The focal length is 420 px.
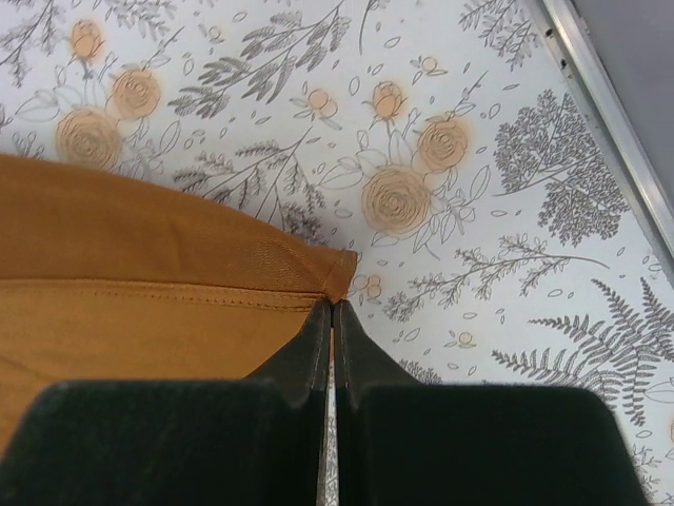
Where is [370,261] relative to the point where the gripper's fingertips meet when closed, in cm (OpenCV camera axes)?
(2.1, -1.7, 9.6)

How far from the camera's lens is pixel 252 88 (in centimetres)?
23.2

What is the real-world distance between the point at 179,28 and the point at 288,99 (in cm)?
7.2

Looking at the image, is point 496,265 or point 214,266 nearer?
point 214,266

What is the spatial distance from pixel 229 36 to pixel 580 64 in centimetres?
19.4

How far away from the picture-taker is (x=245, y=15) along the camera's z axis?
8.90 inches

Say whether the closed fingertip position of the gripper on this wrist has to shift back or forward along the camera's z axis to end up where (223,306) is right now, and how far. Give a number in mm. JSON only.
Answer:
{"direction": "forward", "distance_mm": 65}

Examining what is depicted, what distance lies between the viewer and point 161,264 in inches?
8.27

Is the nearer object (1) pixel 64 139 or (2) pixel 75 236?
(2) pixel 75 236

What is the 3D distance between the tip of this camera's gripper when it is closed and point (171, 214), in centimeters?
10.6

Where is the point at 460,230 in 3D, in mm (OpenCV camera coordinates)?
(72, -16, 240)

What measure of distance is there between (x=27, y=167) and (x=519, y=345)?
290mm

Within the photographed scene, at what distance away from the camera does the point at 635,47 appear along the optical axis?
8.40 inches

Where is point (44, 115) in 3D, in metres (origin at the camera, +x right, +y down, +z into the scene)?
(-0.170, -0.083, 0.238)

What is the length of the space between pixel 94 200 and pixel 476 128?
0.206 m

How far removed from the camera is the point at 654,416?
0.834ft

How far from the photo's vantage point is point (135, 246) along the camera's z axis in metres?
0.209

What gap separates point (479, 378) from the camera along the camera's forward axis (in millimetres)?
254

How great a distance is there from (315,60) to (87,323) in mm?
192

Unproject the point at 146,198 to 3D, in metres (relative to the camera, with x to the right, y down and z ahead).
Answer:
(-0.095, -0.029, 0.205)

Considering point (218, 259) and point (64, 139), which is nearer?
point (218, 259)

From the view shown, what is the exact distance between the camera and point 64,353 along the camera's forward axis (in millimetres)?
237

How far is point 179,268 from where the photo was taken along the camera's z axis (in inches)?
8.26

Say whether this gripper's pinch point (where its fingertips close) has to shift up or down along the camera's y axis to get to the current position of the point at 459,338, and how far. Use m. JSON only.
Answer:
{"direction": "down", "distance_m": 0.030}

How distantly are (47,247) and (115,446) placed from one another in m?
0.228
